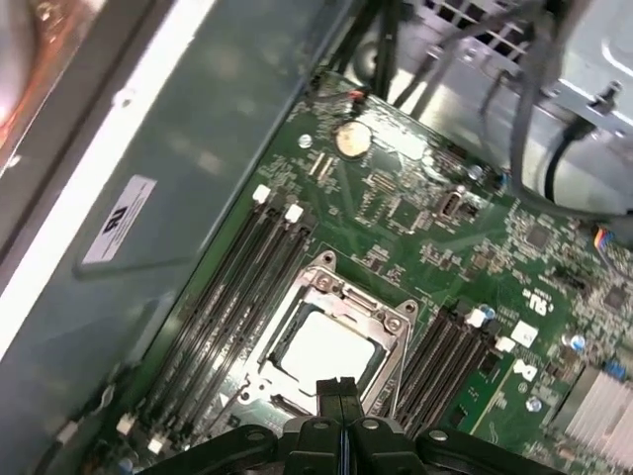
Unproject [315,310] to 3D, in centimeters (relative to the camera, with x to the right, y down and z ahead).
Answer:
(0.0, 3.9, 22.3)

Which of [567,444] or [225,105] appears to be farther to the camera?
[567,444]

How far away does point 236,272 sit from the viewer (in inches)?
8.89

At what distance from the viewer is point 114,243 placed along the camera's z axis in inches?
4.84

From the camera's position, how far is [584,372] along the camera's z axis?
8.93 inches

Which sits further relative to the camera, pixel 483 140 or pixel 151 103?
pixel 483 140

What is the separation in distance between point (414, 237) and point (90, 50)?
187mm

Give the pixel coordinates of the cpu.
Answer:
(326, 348)

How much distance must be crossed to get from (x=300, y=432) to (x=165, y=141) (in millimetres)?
91

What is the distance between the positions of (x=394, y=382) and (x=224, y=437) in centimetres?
14.9

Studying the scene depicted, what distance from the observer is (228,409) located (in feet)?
0.75

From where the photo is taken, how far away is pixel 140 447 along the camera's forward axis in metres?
0.23

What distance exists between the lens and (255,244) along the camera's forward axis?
0.23 m

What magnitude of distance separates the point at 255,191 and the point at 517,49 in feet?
0.56

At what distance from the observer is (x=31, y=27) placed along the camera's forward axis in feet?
0.77

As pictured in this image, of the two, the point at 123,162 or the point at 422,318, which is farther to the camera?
the point at 422,318

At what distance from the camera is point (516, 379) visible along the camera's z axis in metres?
0.23

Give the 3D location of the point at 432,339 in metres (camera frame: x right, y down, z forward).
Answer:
(0.068, 0.056, 0.225)
